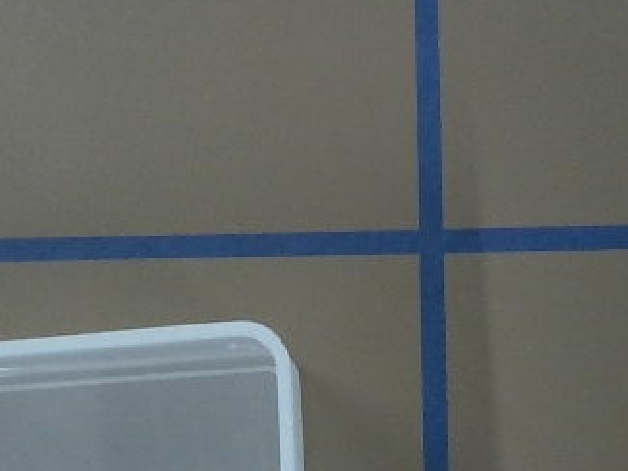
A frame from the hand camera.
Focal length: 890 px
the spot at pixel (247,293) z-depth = 369 mm
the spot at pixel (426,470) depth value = 355 mm
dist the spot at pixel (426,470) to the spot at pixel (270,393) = 69 mm
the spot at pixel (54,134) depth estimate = 384 mm
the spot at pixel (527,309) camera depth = 358 mm
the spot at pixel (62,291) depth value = 376 mm
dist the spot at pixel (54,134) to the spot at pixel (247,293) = 108 mm
